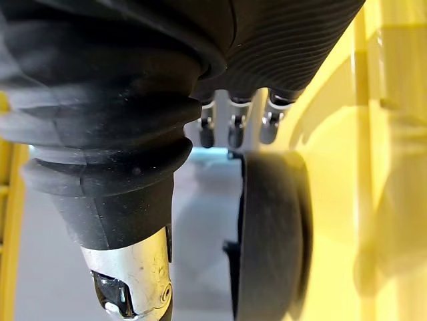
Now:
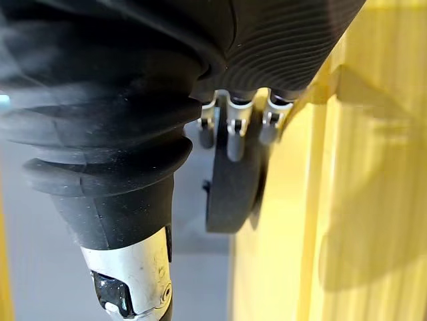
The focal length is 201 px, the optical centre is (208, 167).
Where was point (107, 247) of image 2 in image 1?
on the gripper
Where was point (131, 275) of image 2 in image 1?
moved
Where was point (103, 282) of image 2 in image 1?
on the gripper
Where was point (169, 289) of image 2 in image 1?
on the gripper
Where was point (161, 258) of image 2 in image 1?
on the gripper
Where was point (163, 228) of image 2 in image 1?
on the gripper
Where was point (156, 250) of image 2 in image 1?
on the gripper
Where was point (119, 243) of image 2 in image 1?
on the gripper
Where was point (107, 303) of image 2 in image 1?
on the gripper
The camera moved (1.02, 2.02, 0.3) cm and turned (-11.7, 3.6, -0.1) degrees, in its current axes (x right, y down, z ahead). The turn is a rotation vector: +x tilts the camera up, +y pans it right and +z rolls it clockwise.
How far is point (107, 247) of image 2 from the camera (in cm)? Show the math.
In image 1: it moves with the camera, so can't triangulate
Depth: about 8.3 cm
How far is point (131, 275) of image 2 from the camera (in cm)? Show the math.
In image 1: it moved, so can't triangulate
Depth: about 9.0 cm
